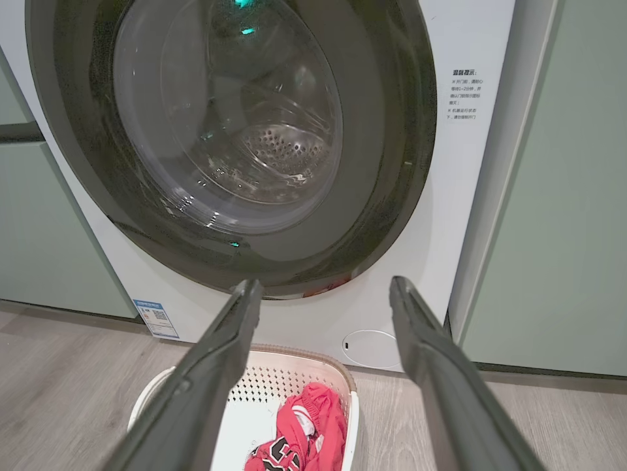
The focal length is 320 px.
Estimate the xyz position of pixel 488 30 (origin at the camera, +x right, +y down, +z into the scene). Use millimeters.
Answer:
(161, -189, 284)

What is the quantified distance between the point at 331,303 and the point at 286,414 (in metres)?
0.188

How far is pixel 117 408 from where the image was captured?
0.630 meters

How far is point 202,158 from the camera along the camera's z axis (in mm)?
469

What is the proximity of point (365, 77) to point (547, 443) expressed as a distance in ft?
2.095

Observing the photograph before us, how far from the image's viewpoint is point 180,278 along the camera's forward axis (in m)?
0.587

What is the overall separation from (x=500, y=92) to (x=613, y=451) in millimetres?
609

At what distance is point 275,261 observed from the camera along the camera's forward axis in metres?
0.463

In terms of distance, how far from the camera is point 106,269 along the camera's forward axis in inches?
24.65

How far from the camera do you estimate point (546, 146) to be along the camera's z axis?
1.098 feet

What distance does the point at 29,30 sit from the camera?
1.157 feet

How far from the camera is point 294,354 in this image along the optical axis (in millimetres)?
525

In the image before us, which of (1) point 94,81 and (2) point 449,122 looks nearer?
(2) point 449,122

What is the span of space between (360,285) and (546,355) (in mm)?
336

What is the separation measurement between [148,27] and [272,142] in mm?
193

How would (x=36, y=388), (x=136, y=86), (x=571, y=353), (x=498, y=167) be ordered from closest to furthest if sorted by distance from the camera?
(x=498, y=167), (x=136, y=86), (x=571, y=353), (x=36, y=388)

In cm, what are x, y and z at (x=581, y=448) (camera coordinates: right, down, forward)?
(44.4, 35.3, 49.7)

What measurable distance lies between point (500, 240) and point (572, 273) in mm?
114

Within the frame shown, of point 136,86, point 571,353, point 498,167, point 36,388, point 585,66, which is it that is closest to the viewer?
point 585,66

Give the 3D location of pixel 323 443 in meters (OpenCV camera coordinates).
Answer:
(0.013, 0.287, 0.434)

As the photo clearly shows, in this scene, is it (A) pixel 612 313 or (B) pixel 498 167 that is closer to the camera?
(B) pixel 498 167

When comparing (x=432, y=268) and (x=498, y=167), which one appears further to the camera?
(x=432, y=268)

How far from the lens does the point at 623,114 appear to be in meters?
0.302
